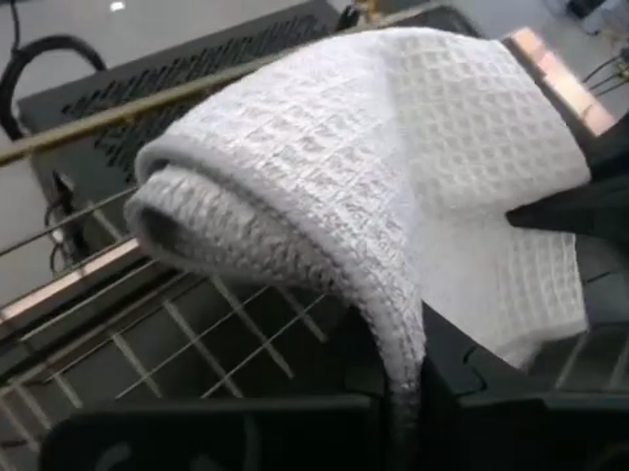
hey which is further back, the point at [95, 344] or the point at [516, 152]
=> the point at [95, 344]
Give an estimate of the distance between the point at [95, 344] and the point at [1, 391]. Give it in centimetres. Round it.
=> 4 cm
What's the 3D distance the point at [279, 304] to the point at [495, 295]? Give it in centimetres. Round it.
=> 11 cm
